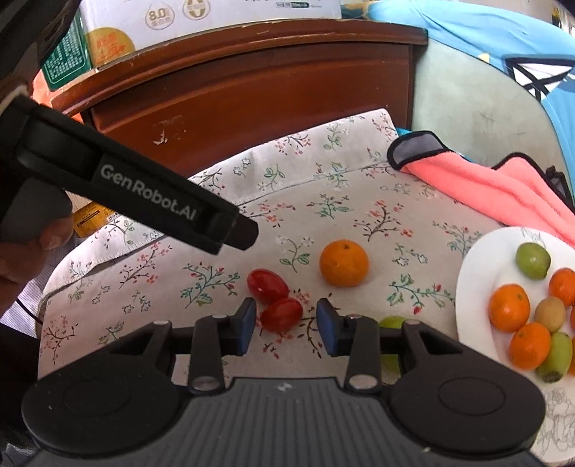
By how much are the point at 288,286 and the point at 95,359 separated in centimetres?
14.4

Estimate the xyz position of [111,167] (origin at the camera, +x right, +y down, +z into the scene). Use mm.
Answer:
(-51, -22, 65)

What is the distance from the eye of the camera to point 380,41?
0.27m

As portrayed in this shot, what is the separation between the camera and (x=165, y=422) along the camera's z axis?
0.129 ft

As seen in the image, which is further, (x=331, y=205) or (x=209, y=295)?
(x=331, y=205)

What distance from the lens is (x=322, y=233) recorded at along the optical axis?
22.1 centimetres

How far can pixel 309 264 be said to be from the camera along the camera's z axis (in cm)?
19.8

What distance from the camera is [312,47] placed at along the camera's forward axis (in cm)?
24.5

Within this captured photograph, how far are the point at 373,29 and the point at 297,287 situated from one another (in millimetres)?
319

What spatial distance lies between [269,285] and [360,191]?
15.1cm

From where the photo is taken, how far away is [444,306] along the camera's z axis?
0.504 feet

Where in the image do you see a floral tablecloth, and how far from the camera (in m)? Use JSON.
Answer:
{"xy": [323, 200], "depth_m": 0.256}

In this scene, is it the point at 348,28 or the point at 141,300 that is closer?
the point at 141,300

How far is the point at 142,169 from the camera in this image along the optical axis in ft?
0.23

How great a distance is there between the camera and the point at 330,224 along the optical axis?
0.23m

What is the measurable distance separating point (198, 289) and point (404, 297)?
0.488 feet

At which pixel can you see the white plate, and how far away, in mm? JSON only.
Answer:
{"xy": [474, 287], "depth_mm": 148}

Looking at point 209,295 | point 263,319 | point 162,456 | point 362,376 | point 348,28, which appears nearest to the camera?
point 162,456

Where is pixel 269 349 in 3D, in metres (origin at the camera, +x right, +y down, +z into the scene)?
(-0.009, 0.066, 0.155)
